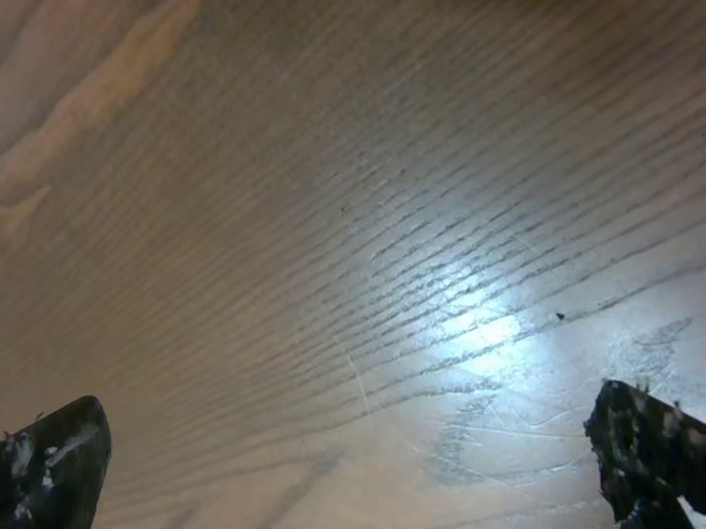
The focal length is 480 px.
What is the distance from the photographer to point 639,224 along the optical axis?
0.527 ft

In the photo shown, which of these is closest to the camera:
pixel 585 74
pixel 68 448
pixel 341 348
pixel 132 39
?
pixel 68 448

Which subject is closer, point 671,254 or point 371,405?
point 671,254

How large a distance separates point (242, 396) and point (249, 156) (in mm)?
121

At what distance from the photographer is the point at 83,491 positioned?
8.5cm

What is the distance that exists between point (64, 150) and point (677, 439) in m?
0.223

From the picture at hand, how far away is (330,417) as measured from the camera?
0.751ft

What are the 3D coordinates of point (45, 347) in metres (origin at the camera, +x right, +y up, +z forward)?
(-0.167, -0.045, 0.254)

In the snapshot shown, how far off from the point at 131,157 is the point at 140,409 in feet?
0.466

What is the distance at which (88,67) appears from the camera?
179mm

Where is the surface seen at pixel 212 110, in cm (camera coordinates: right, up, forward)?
(-5.2, 5.7, 17.6)

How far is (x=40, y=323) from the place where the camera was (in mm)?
247

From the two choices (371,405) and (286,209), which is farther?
(371,405)

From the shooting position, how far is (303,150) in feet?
0.573

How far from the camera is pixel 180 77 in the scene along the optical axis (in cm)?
17.3

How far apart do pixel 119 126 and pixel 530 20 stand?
0.500ft

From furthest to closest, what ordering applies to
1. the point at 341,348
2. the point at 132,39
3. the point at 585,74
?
the point at 341,348 → the point at 132,39 → the point at 585,74

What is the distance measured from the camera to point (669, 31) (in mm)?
137

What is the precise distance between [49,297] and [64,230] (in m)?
0.044

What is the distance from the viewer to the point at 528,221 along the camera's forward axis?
6.62 inches

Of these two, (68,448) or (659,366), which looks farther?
(659,366)

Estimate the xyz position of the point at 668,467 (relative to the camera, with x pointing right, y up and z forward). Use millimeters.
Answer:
(49, -31, 75)

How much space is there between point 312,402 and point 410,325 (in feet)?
0.218
